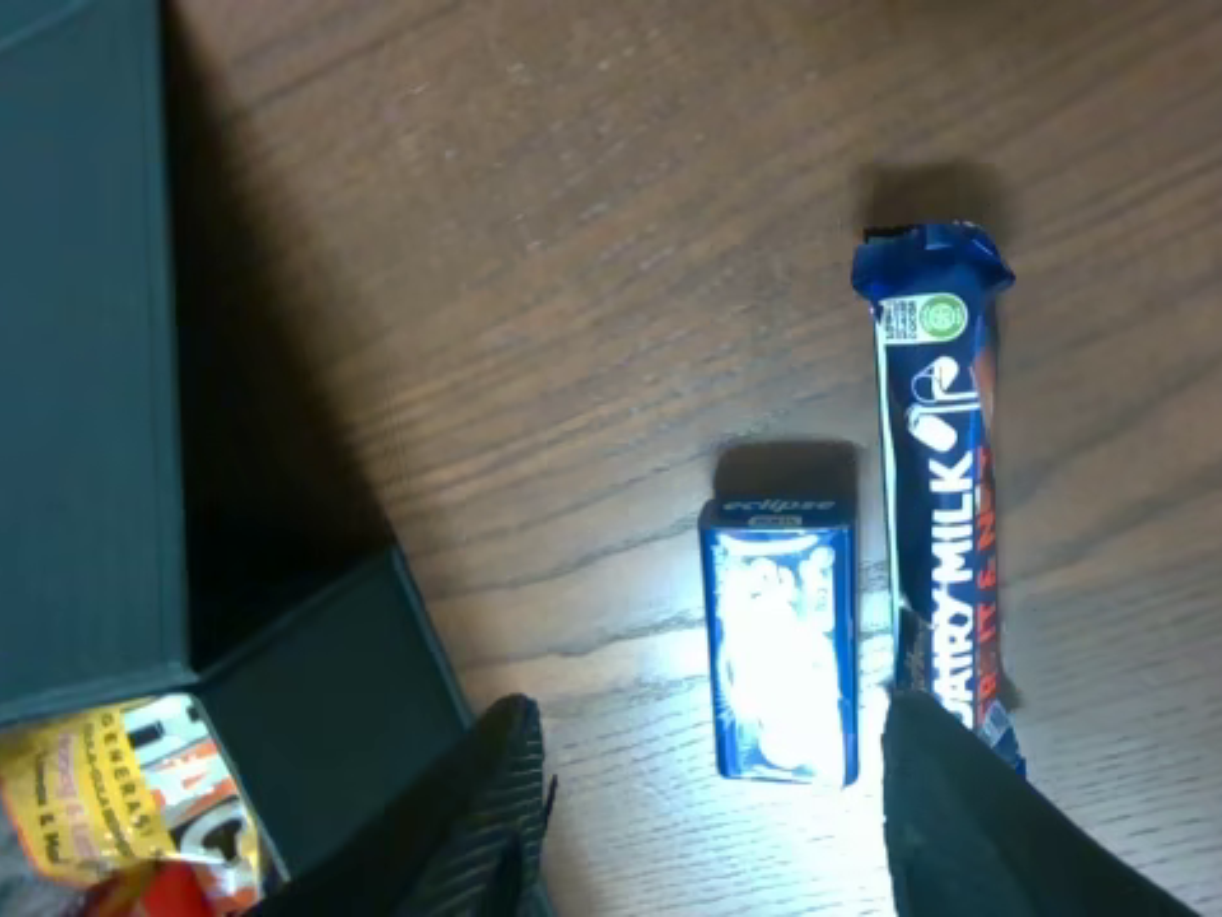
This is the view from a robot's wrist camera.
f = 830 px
After exchanging the two side halves of this picture, would the right half contain the lid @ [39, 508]? yes
If a printed copy of the photo were rotated by 180 degrees twice, where would the lid be, right or left? left
